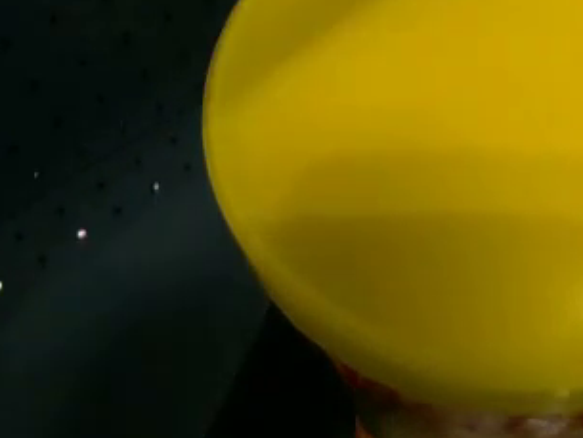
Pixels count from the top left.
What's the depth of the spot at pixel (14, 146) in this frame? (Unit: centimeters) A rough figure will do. Approximately 36cm.
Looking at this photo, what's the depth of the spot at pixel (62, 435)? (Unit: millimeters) Approximately 331mm.
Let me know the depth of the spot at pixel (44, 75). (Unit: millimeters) Approximately 347mm.
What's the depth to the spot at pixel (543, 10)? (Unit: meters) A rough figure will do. Approximately 0.07m.
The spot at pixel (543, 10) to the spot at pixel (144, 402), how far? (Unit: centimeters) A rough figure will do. Approximately 31cm.
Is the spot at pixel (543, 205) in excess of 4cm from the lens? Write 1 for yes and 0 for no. 1
